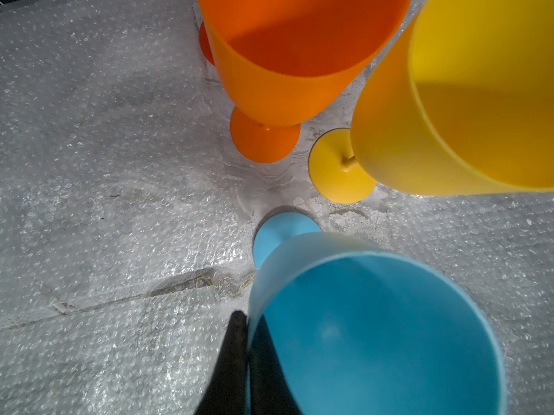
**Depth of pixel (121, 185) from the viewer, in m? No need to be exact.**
Roughly 0.22 m.

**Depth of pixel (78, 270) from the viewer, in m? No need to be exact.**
Roughly 0.22 m.

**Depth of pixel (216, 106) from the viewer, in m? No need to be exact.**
Roughly 0.24 m.

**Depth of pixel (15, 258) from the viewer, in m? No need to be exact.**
Roughly 0.21 m.

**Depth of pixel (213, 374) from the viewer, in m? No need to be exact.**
Roughly 0.07 m.

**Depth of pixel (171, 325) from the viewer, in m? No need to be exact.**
Roughly 0.23 m.

